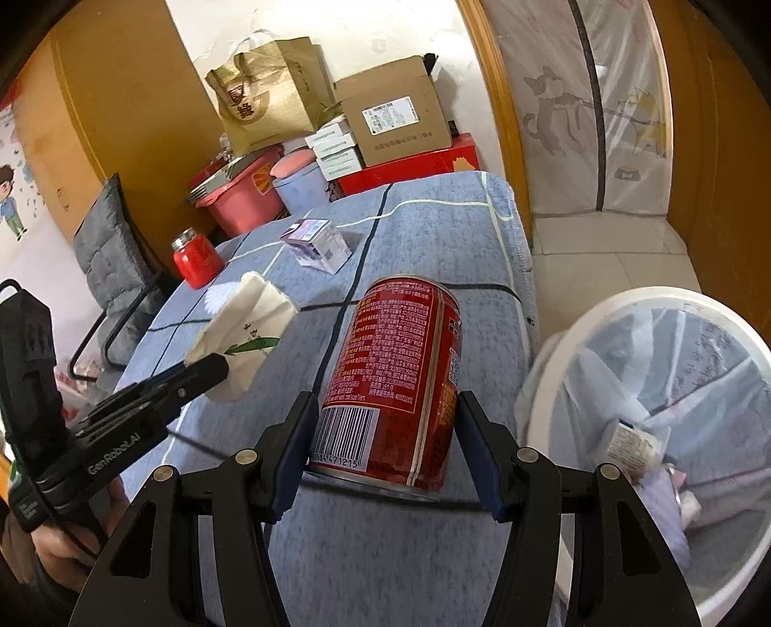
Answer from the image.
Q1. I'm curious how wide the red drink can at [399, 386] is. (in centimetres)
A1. Just about 4.8cm.

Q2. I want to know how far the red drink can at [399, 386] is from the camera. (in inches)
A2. Roughly 3.8in from the viewpoint.

